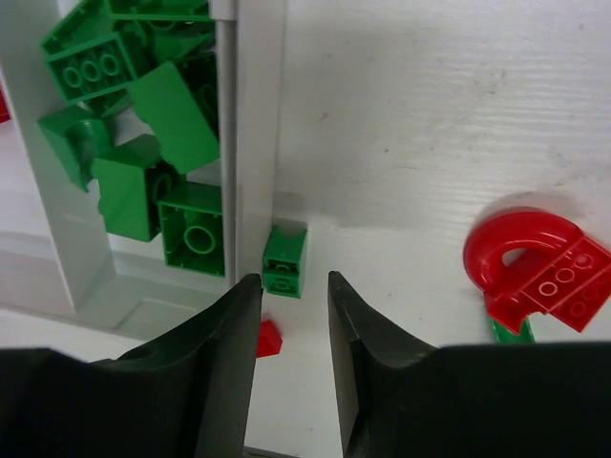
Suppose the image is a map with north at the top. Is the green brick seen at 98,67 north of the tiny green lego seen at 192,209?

Yes.

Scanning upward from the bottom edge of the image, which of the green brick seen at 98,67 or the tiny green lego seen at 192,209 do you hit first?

The tiny green lego.

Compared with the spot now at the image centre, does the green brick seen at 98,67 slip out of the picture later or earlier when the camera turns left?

Later.

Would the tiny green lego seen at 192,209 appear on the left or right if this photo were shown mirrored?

Right.

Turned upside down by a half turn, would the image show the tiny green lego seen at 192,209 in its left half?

No.

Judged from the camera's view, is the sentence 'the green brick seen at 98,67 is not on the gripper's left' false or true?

False.

